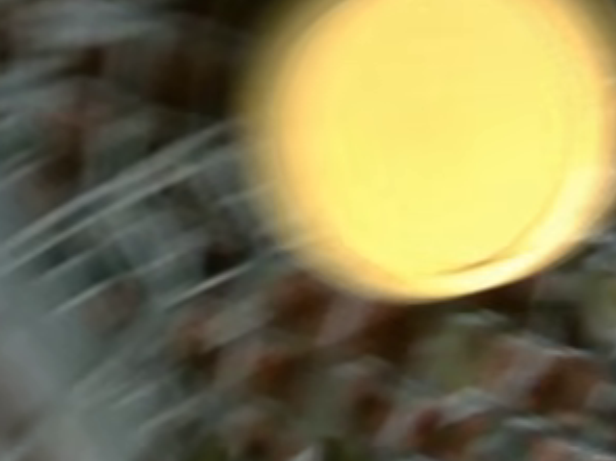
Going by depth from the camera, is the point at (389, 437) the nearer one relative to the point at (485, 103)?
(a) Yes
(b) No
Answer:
b
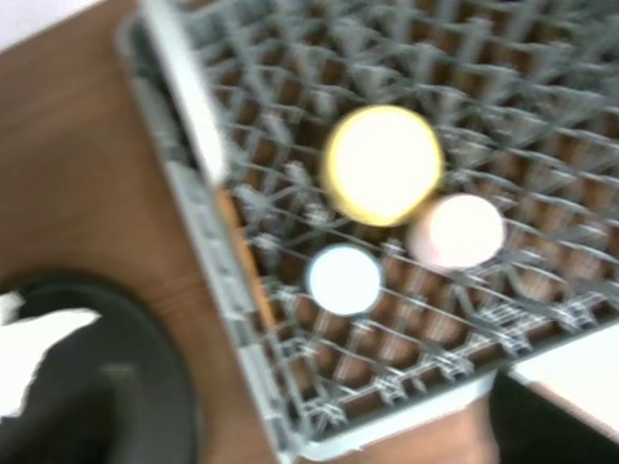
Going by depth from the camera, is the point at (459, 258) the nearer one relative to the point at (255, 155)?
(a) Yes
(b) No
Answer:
a
